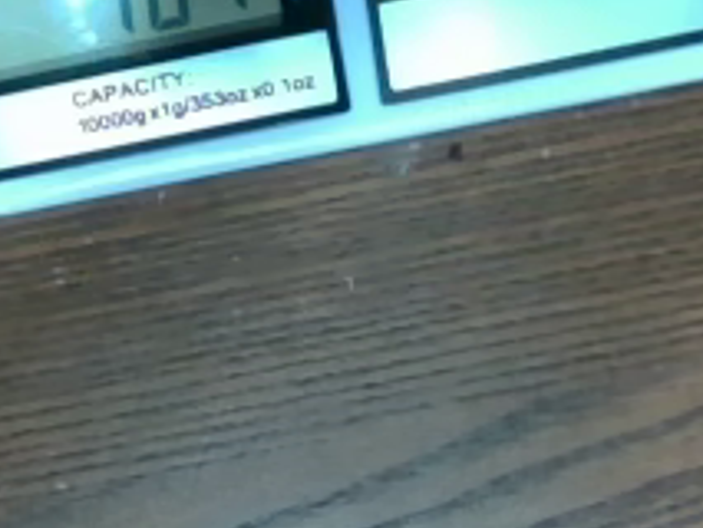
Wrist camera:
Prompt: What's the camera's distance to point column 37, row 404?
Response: 202 millimetres

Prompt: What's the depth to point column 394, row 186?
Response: 201 millimetres

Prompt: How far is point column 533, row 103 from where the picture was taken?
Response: 186 millimetres

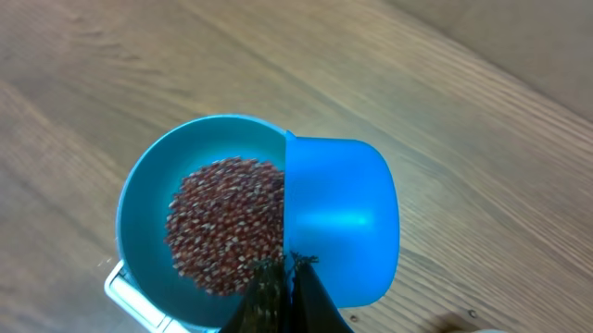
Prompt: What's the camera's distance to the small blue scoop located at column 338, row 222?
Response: 105 millimetres

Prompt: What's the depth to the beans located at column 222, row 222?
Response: 277 millimetres

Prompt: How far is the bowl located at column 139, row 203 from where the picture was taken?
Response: 254 millimetres

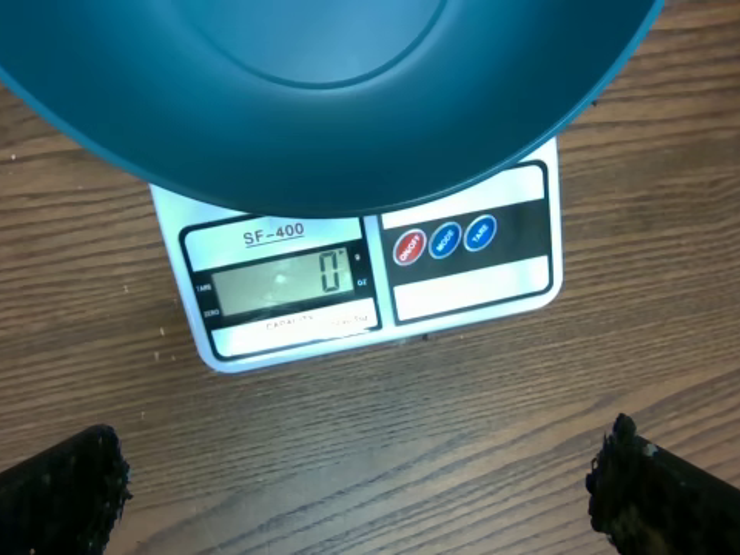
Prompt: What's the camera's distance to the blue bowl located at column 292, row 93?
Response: 172 millimetres

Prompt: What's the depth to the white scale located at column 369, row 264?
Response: 197 millimetres

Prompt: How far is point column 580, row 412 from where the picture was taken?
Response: 238 millimetres

